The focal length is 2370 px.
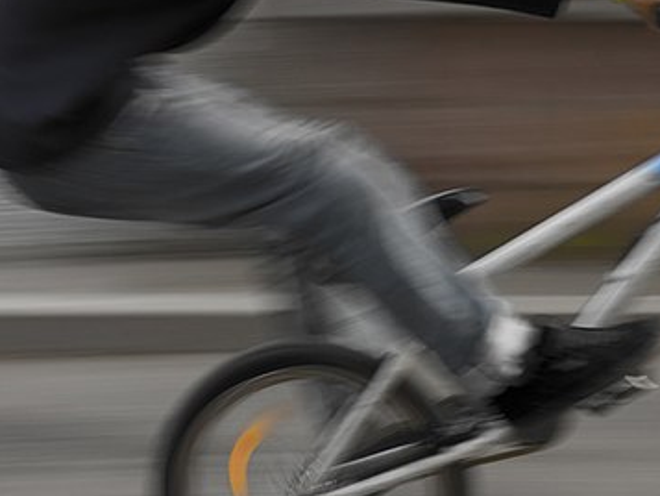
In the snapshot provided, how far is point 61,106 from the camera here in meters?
4.37

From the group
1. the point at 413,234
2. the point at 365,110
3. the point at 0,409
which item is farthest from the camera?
the point at 365,110

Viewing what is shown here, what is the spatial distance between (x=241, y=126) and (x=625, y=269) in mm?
796

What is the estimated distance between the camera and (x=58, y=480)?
5.66 m

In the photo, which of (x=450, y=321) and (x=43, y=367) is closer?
(x=450, y=321)

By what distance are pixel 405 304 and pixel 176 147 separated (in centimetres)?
52

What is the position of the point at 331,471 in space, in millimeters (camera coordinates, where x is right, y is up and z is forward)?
(4, -429, 4581)

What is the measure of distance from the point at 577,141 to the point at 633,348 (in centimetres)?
286

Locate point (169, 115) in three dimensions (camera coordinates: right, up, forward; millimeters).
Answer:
(-301, 248, 4454)

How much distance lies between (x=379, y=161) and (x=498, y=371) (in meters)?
0.45

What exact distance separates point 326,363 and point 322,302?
28 centimetres

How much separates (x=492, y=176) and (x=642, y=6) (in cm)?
306

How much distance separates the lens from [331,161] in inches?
172

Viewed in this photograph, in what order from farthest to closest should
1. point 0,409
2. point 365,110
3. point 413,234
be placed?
point 365,110 > point 0,409 > point 413,234

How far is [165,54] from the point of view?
14.9 feet

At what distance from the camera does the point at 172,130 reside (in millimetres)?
4443

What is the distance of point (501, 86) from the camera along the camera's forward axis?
730cm

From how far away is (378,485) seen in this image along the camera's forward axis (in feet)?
14.9

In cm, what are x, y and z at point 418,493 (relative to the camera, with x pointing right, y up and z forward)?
(17, -47, 461)

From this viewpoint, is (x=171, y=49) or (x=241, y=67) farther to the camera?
(x=241, y=67)

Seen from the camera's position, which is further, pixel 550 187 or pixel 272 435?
pixel 550 187

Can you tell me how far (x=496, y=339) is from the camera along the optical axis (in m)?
4.42

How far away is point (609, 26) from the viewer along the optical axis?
286 inches
